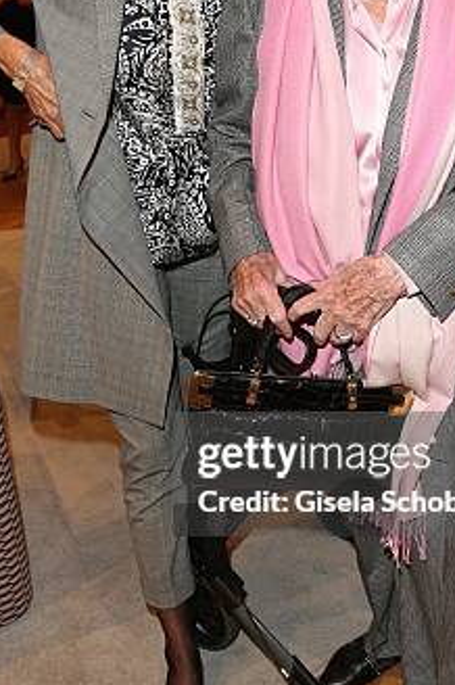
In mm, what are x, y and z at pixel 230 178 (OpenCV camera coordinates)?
(6, -291, 1577)

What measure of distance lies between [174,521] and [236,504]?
1.01 ft

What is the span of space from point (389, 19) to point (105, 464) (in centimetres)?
209

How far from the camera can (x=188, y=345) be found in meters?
1.87

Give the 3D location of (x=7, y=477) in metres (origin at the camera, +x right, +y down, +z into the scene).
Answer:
(-0.54, 0.33, 2.27)

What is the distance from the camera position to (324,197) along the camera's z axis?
55.2 inches

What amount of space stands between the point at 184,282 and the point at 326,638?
1.02 meters

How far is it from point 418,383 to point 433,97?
0.46 m

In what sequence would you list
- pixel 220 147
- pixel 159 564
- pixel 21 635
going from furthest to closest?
pixel 21 635 > pixel 159 564 > pixel 220 147

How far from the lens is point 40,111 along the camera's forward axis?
156 centimetres

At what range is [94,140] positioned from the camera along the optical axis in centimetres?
152

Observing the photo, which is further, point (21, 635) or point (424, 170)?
point (21, 635)

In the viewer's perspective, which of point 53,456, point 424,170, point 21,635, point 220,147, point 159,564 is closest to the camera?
point 424,170

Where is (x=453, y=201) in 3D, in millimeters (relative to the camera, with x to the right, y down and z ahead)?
(348, -216, 1352)

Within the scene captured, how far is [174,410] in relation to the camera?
5.90 ft

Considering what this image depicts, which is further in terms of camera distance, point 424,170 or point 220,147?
point 220,147

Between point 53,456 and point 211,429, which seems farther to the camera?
point 53,456

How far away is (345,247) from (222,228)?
10.3 inches

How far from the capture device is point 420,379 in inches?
56.9

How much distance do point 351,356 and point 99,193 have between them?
0.52 m

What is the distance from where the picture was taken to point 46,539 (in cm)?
276

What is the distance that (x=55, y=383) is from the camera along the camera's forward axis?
181 centimetres

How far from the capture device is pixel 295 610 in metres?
2.38
